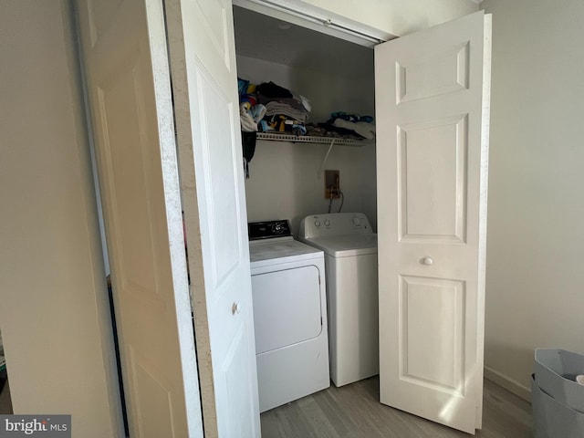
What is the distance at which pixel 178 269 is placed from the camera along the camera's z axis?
1.96ft

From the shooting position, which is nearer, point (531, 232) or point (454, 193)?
point (454, 193)

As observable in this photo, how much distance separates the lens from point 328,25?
123cm

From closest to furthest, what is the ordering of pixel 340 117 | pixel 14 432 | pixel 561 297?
pixel 14 432, pixel 561 297, pixel 340 117

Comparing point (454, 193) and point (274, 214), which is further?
point (274, 214)

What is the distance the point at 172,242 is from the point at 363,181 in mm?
2322

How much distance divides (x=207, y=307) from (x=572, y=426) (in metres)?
1.61

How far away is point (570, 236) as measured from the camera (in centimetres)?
130

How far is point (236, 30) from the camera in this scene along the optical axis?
1.67 meters

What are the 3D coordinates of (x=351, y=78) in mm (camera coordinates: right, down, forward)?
(604, -1424, 2455)

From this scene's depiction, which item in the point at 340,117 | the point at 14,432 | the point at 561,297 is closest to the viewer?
the point at 14,432

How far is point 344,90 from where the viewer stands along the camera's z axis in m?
2.45

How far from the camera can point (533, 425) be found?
1.27 metres

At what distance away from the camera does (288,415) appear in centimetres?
154

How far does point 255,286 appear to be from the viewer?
1448mm

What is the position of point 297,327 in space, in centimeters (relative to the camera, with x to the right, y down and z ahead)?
(4, 70, 158)

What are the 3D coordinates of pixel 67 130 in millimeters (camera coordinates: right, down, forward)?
(-838, -328, 906)

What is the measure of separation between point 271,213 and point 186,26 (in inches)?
66.6

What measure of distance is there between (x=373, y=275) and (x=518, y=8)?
1812 mm

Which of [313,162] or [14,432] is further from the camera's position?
[313,162]

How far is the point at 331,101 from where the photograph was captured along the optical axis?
2404 mm

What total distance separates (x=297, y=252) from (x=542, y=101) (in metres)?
1.64

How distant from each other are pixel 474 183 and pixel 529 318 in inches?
40.2
